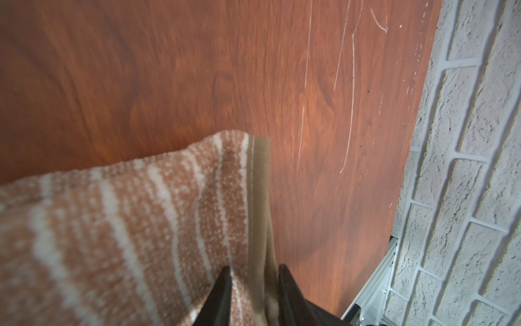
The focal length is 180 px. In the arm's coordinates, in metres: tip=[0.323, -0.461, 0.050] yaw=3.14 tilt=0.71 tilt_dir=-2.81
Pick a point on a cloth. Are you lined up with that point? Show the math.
Cloth: pixel (120, 239)
Going straight down, the gripper lands at: (253, 266)
Offset right in the picture ≈ -0.052 m
Offset up in the picture ≈ 0.032 m
Picture right, in the arm's axes = (cos(yaw), sin(yaw)) = (cos(3.14), sin(3.14)) = (-1.000, 0.002)
Picture up, in the arm's axes = (-sin(yaw), cos(yaw)) = (-0.002, -1.000)
Move = offset right × picture right + offset up × picture up = -0.052 × (-1.000, 0.002) + 0.032 × (-0.002, -1.000) = (0.052, -0.032) m
Target = tip + move = (0.323, -0.461) + (0.052, -0.032) = (0.375, -0.493) m
Length of the move = √(0.052² + (-0.032)²) = 0.061 m
Lined up (within 0.02 m)? 0.061 ≥ 0.02, so no
